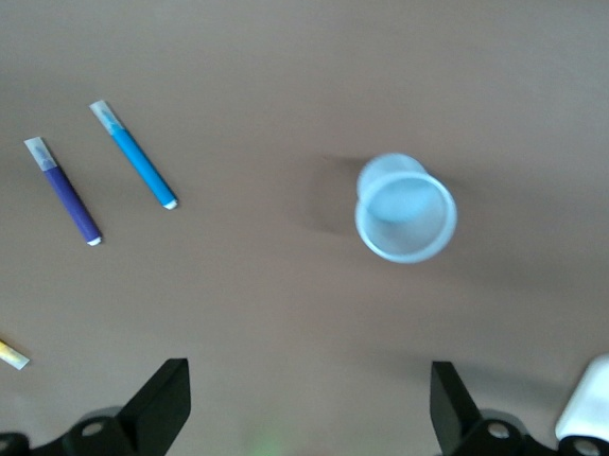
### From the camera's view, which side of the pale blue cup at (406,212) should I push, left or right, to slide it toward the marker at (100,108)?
right

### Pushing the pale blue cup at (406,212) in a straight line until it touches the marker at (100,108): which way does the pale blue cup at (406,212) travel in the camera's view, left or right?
left

